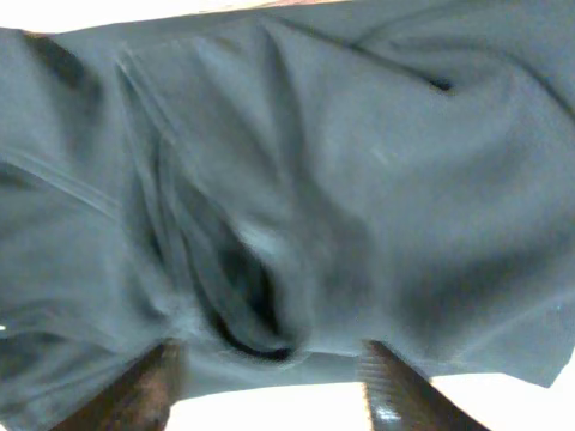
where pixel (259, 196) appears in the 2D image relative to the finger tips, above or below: Above.
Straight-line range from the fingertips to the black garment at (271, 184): 11.6 centimeters.
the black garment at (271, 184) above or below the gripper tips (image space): Above.
